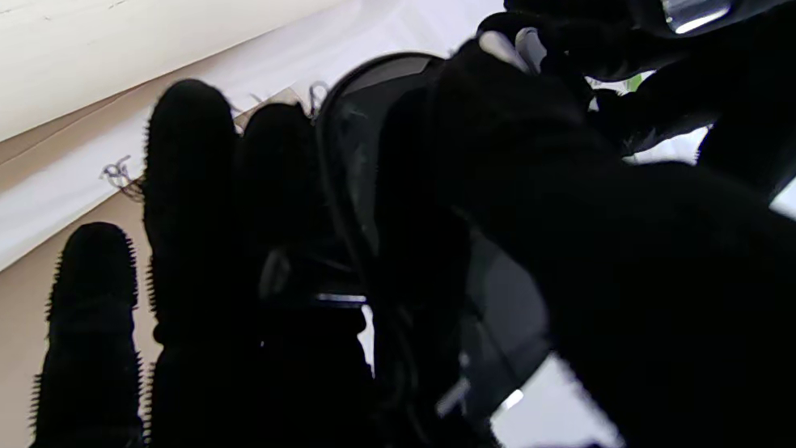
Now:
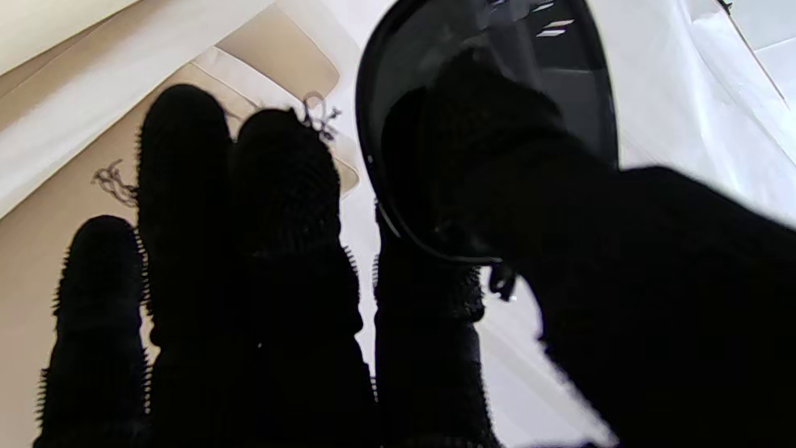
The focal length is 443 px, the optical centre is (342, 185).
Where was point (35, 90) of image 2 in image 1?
[57, 147]
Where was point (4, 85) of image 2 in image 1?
[29, 140]
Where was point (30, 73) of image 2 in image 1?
[55, 131]
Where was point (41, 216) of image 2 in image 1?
[41, 270]
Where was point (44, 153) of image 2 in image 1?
[56, 208]
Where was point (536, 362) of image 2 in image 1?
out of view
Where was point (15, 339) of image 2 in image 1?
out of view
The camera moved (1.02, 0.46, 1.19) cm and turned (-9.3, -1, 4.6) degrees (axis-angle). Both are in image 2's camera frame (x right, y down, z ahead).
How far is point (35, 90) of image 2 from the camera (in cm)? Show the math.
In image 1: (57, 147)
Lens distortion: small
Corrected for the turn = (57, 147) rotated by (9.3, 1, -4.6) degrees = (56, 97)
Disparity in x = 56 - 35 = 21 px
Pixels from centre = 56 - 342 = -286 px
Depth = (focal length × move right - pixels from centre × move ahead) / disparity = (443 × 1.02 - (-286) × 1.19) / 21 = (451.86 - (-340.34)) / 21 = 792.2 / 21 = 37.7 cm
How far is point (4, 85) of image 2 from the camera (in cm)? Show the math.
In image 1: (29, 140)
Lens distortion: small
Corrected for the turn = (29, 140) rotated by (9.3, 1, -4.6) degrees = (27, 92)
Disparity in x = 27 - 4 = 23 px
Pixels from centre = 27 - 342 = -315 px
Depth = (focal length × move right - pixels from centre × move ahead) / disparity = (443 × 1.02 - (-315) × 1.19) / 23 = (451.86 - (-374.85)) / 23 = 826.71 / 23 = 35.9 cm
